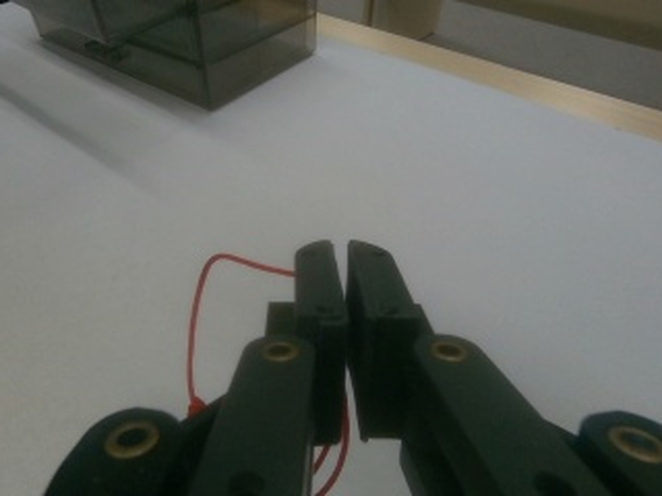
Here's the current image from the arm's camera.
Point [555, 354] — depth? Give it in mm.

210 millimeters

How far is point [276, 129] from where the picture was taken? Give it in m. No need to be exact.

0.32 meters

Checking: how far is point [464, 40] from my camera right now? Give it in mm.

2051 millimeters

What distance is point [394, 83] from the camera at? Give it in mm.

378 millimeters

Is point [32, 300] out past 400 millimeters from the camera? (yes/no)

no

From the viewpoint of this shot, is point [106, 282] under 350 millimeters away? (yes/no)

yes

